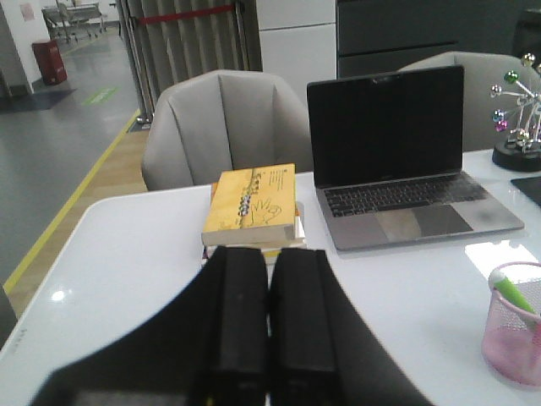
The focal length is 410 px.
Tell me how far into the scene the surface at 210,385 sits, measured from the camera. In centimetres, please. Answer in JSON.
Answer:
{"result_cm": 7.3}
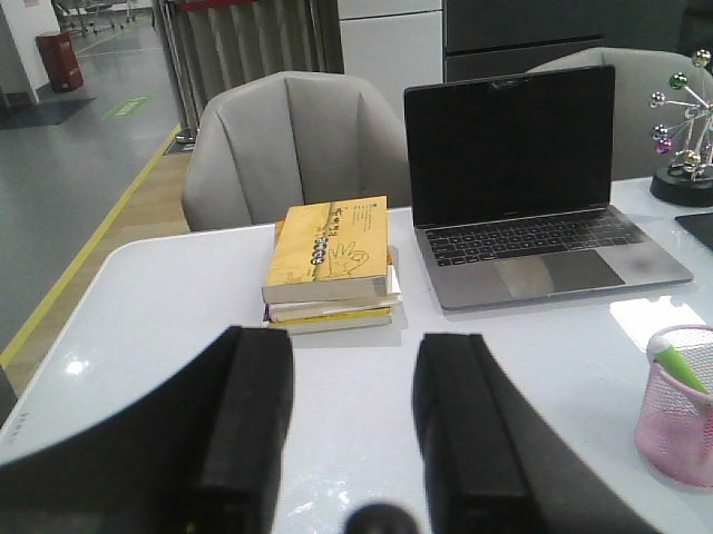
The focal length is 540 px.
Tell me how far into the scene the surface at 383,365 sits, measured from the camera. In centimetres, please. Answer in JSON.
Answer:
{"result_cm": 58.7}
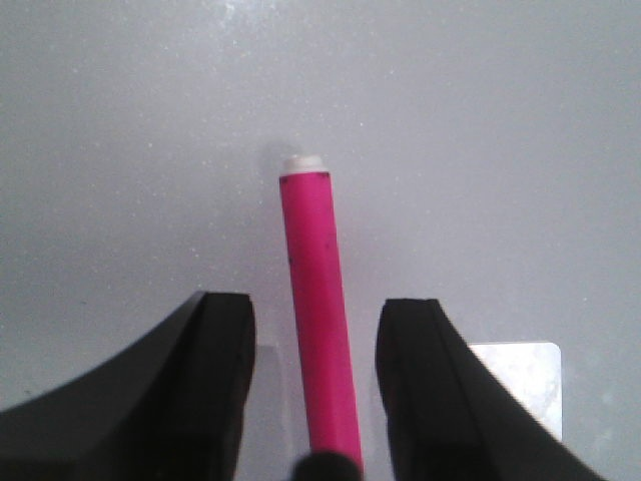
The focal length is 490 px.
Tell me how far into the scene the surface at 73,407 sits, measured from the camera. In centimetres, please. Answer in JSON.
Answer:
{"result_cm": 6.8}
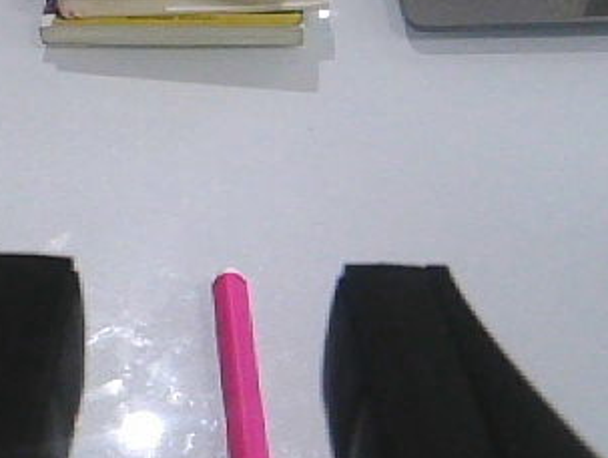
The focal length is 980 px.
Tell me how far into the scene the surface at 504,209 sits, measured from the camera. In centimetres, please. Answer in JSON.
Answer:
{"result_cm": 49.4}
